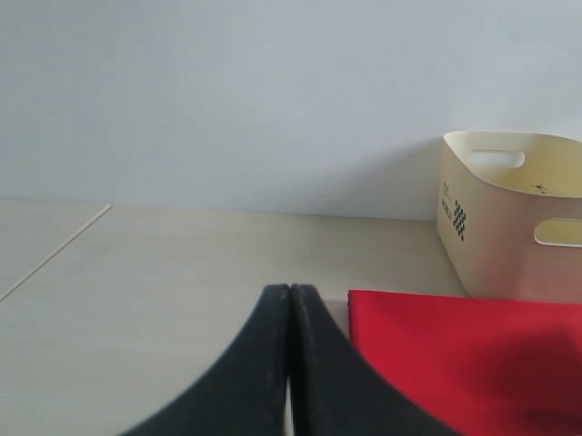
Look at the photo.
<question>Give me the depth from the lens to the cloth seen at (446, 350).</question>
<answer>38.7 cm.</answer>
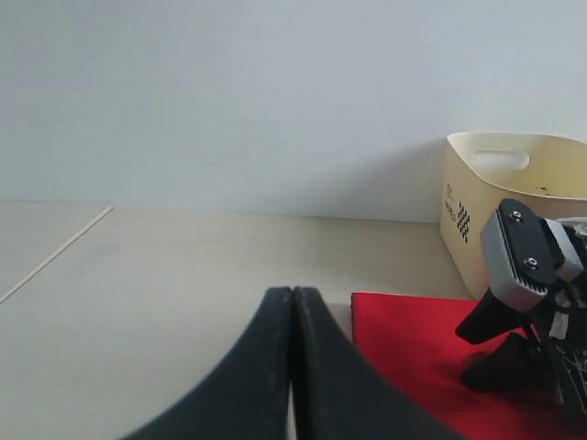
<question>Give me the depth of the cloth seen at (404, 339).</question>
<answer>40.3 cm.</answer>
